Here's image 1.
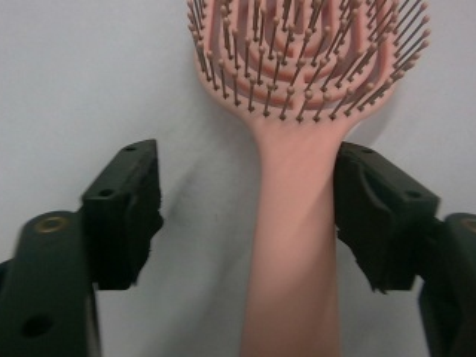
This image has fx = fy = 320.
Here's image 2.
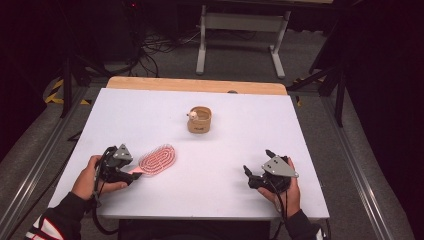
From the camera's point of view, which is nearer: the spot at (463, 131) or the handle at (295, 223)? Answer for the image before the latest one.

handle at (295, 223)

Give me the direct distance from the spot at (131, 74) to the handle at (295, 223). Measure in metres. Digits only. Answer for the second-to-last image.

0.085

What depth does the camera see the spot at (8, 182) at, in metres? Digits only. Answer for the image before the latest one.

0.115

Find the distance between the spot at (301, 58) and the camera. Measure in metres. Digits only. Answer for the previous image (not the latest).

0.089

